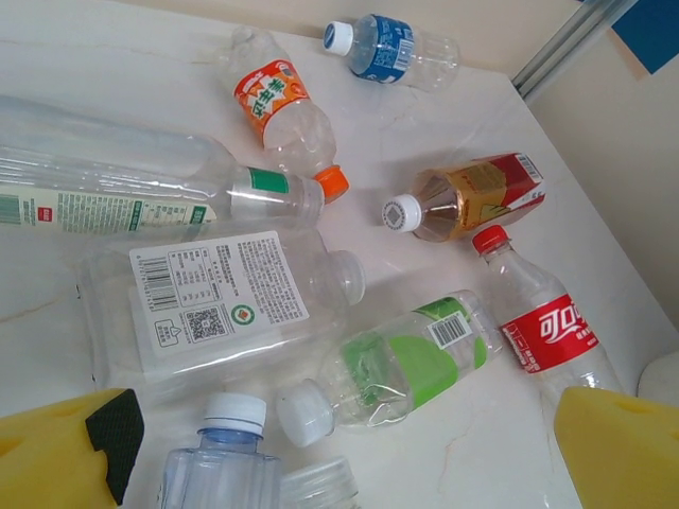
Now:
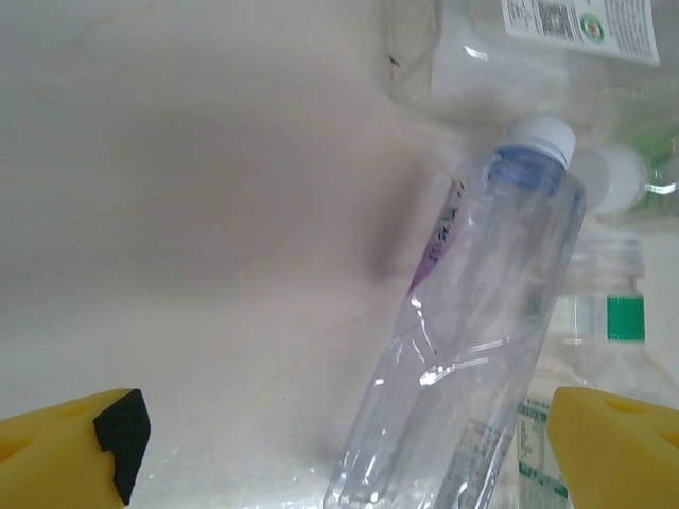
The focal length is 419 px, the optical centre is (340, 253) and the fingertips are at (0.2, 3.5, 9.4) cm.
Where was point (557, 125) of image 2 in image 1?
[240, 399]
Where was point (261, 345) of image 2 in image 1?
out of view
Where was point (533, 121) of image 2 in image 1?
[221, 400]
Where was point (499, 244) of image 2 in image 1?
out of view
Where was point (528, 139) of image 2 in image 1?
[220, 419]
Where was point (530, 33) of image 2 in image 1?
[181, 346]
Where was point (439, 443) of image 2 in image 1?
out of view
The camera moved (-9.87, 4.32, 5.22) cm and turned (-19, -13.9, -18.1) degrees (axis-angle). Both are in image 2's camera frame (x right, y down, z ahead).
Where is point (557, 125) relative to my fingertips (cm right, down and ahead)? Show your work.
Same point in image 1: (240, 399)
Lens distortion: small
With the camera's turn undone = (240, 399) rotated by (19, 13.9, 18.1) degrees = (329, 234)
Parallax in x = 329 - 557 = -228 px
Pixels from centre = 329 - 340 = -11 px
Depth = (focal length * move right - pixels from centre * move ahead) / parallax = (419 * (-9.87) - (-11) * 5.22) / (-228) = (-4135.53 - (-57.42)) / (-228) = -4078.11 / (-228) = 17.9 cm
Right of the camera = (x - centre x) * depth / focal length = (557 - 340) * 17.9 / 419 = 9.3 cm
Down from the camera = (y - centre y) * depth / focal length = (125 - 253) * 17.9 / 419 = -5.5 cm
Offset = (right, down, depth) - fingertips = (9.3, -5.5, 17.9) - (0.2, 3.5, 9.4) = (9.1, -9.0, 8.5) cm
Between the fingers? no
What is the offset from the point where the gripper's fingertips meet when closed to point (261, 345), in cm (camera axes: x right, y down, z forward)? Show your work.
Same point in image 1: out of view, so can't triangulate
Depth ~ 17.0 cm
Right of the camera = (x - centre x) * depth / focal length = (261 - 340) * 17.0 / 419 = -3.2 cm
Down from the camera = (y - centre y) * depth / focal length = (345 - 253) * 17.0 / 419 = 3.7 cm
Offset = (right, down, depth) - fingertips = (-3.2, 3.7, 17.0) - (0.2, 3.5, 9.4) = (-3.4, 0.2, 7.6) cm
Between the fingers? no
